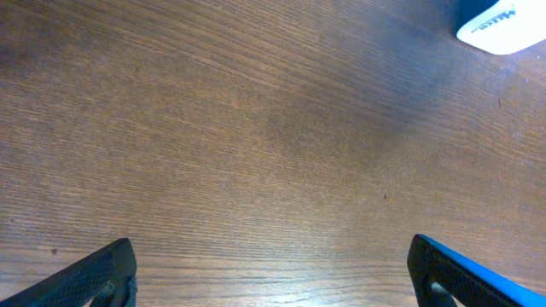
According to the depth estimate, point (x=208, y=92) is 210 mm from the camera.
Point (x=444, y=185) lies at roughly 290 mm from the camera.
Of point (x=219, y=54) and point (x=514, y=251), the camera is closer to point (x=219, y=54).
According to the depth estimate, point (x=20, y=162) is 170 mm from the camera.
